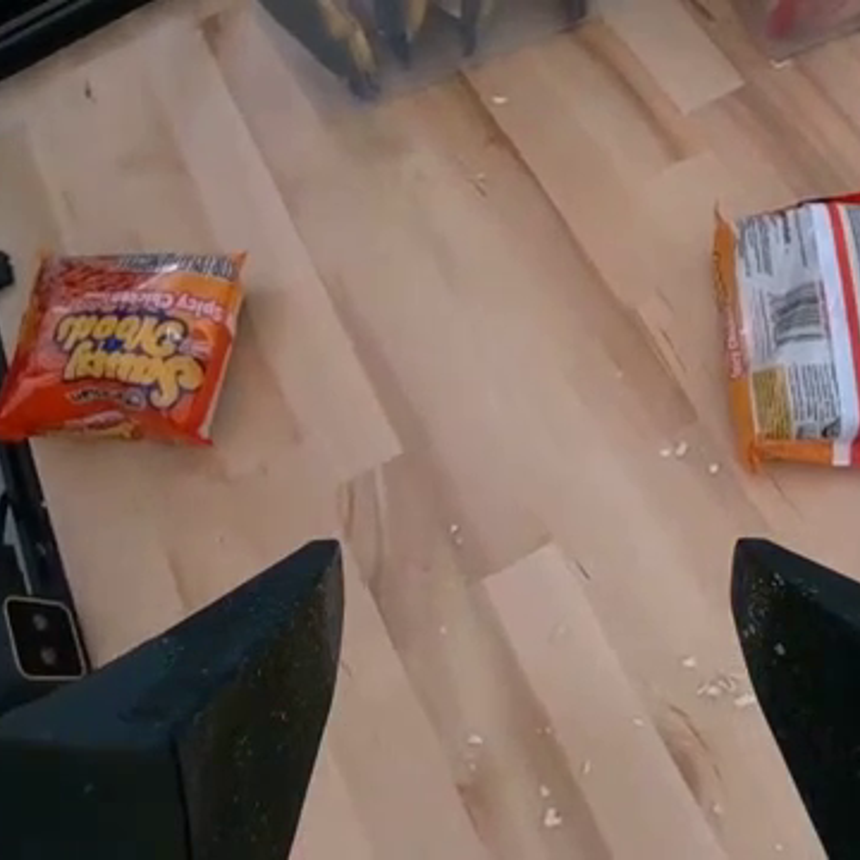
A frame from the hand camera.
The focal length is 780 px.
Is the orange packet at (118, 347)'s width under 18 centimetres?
Yes.

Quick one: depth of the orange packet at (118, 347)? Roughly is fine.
The orange packet at (118, 347) sits about 41 centimetres away.

